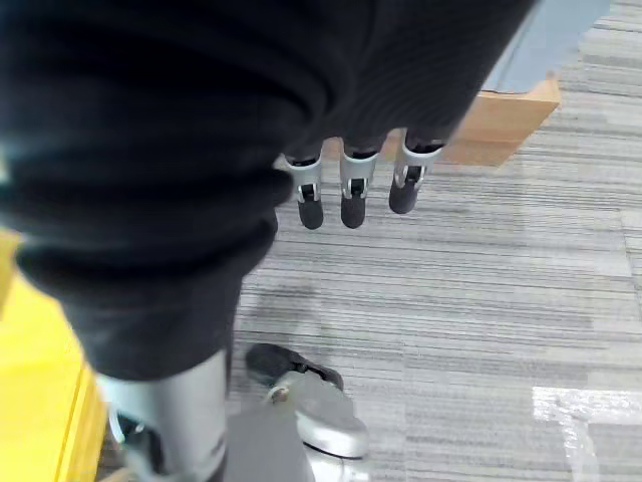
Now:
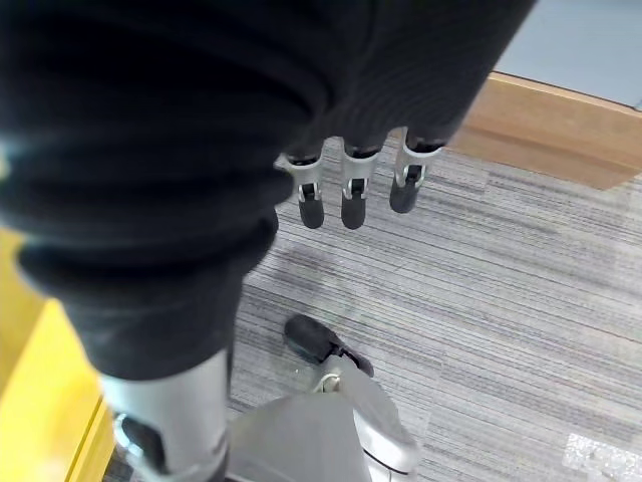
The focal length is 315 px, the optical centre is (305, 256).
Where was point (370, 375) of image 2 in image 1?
[338, 383]
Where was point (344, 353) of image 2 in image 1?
[308, 369]
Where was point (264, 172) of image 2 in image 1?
on the gripper
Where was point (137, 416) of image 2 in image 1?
on the gripper
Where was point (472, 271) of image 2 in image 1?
[408, 261]
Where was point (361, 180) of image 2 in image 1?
on the gripper
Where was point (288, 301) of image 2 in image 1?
[245, 334]
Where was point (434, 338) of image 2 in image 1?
[391, 332]
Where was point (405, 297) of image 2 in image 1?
[356, 300]
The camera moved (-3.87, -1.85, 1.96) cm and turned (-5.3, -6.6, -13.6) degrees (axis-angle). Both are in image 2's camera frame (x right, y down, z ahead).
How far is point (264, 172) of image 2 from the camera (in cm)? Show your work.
Match in image 1: it moves with the camera, so can't triangulate
Estimated depth: about 6.6 cm
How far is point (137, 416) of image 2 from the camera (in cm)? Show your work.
Match in image 1: it moves with the camera, so can't triangulate
Estimated depth: about 7.7 cm
